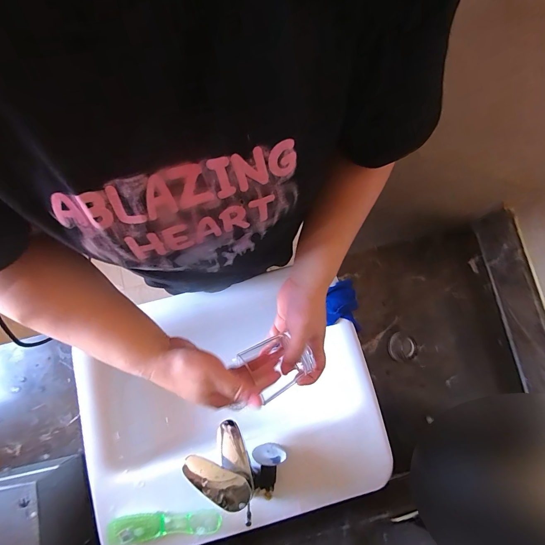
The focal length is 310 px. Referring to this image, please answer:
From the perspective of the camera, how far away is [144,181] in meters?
0.213

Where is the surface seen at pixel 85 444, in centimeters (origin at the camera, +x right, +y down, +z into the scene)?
(-34.7, 32.1, 58.6)

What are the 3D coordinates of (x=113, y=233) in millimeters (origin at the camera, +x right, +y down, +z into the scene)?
(-120, -29, 236)

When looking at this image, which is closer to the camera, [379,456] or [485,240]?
[379,456]

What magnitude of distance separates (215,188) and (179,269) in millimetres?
112

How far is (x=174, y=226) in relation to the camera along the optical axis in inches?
9.69

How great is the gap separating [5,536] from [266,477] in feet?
1.458

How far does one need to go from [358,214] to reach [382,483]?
18.96 inches

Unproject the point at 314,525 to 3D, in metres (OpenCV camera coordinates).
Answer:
(0.075, 0.456, 0.567)

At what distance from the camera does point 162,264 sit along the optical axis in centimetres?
28.8

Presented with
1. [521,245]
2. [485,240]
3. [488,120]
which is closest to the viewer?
[488,120]

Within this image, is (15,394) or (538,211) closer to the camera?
(538,211)

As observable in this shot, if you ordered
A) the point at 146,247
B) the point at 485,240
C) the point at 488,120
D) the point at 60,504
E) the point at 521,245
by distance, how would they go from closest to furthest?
1. the point at 146,247
2. the point at 488,120
3. the point at 60,504
4. the point at 521,245
5. the point at 485,240

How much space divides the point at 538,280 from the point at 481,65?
0.430 metres

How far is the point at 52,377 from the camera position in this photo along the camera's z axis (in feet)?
2.326

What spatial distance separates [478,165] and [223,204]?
58.8 centimetres

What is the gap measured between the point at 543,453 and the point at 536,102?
0.637m

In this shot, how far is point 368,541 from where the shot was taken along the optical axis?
0.492m

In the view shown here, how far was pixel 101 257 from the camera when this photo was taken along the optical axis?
26.7 cm

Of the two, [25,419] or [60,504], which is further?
[25,419]

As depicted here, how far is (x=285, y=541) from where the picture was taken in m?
0.547

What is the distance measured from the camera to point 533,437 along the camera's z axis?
637 millimetres

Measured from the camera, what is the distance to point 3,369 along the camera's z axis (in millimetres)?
716
